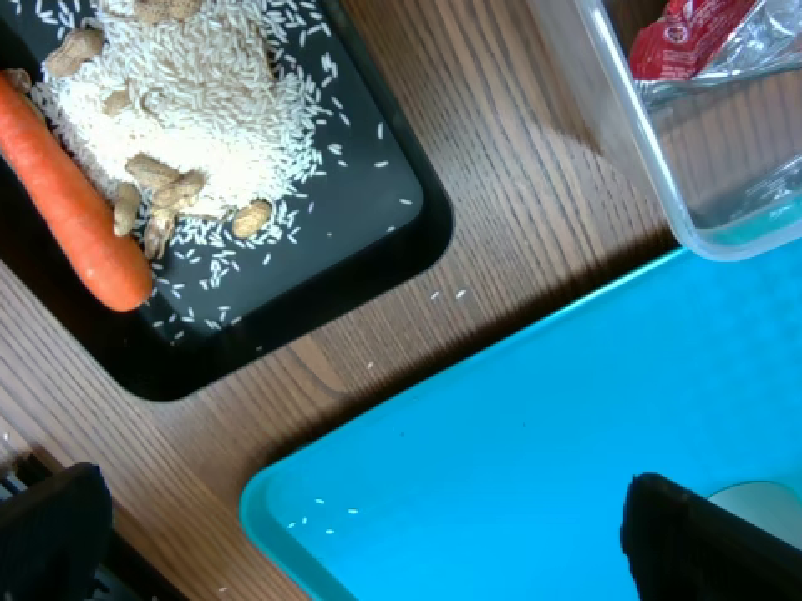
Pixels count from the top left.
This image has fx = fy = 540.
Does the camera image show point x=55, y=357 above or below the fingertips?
above
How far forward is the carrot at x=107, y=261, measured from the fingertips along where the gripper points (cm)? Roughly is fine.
approx. 17 cm
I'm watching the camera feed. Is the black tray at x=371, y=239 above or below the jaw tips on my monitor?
above
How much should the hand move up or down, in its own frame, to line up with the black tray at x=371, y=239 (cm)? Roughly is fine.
down 2 cm
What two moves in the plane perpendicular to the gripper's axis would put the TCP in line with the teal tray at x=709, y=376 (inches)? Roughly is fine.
right 8 in and down 4 in
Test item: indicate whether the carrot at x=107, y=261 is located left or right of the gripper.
left
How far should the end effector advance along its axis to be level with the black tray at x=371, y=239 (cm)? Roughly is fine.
approx. 19 cm
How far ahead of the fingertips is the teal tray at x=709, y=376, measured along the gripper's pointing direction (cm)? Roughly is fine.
approx. 19 cm
